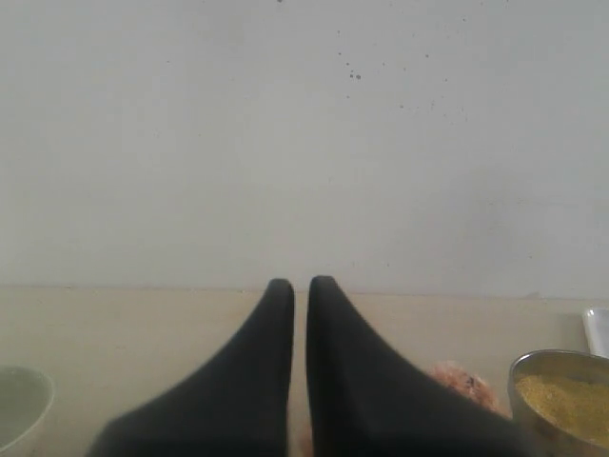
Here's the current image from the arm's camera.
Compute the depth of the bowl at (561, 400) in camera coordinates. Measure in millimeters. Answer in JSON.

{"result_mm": 421}

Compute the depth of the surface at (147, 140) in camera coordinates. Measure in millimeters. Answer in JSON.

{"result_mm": 628}

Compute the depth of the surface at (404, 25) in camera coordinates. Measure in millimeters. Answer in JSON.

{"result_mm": 590}

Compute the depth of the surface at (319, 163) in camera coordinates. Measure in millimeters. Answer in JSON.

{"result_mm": 645}

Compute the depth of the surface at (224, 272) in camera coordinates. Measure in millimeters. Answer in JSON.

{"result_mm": 701}

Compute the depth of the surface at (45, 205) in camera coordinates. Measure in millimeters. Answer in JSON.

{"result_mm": 654}

